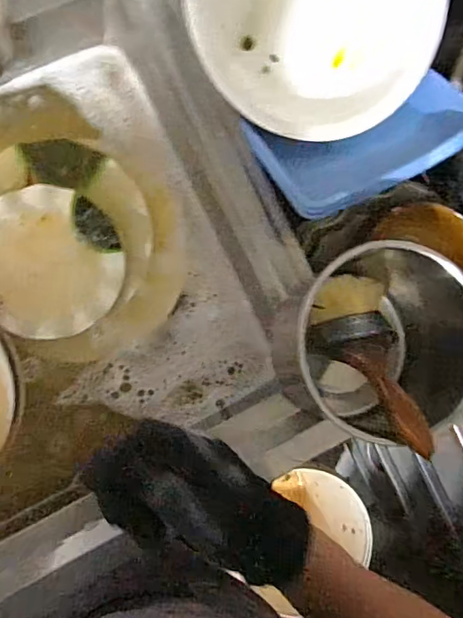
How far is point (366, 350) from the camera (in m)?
0.42
